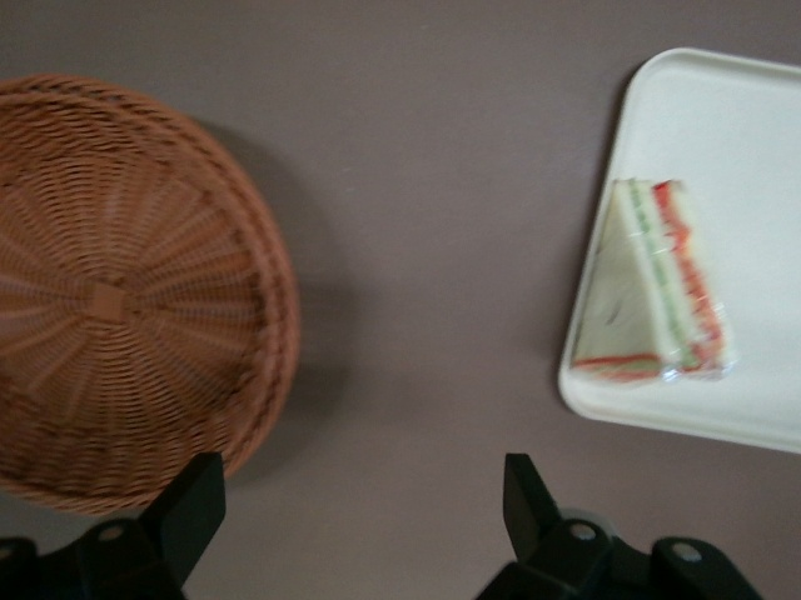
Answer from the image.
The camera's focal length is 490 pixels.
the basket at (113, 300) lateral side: Left.
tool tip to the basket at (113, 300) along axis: 19.5 centimetres.
